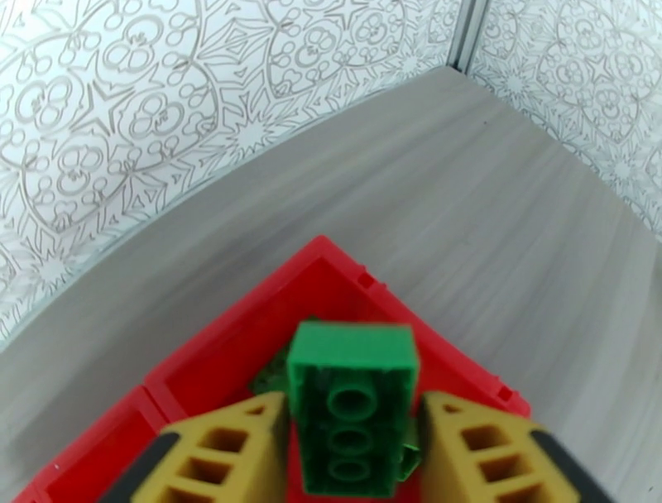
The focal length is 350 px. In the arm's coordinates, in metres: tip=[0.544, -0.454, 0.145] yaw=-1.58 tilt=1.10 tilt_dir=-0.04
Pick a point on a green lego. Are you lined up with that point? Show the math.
Green lego: pixel (352, 372)
Spot straight below the gripper: (354, 411)
Gap right in the image ≈ -0.003 m
Gap up in the image ≈ 0.007 m
Image right, in the arm's axes = (cos(yaw), sin(yaw)) = (cos(-1.58), sin(-1.58)) = (-0.009, -1.000)
Image up, in the arm's axes = (-sin(yaw), cos(yaw)) = (1.000, -0.009)
Move = gap right · image right + gap up · image up = -0.003 · (-0.009, -1.000) + 0.007 · (1.000, -0.009) = (0.007, 0.003) m
New position = tip + move = (0.544, -0.454) + (0.007, 0.003) = (0.551, -0.451) m
Distance to move = √(0.007² + 0.003²) = 0.008 m
Lined up (within 0.02 m)? 0.008 < 0.02, so yes
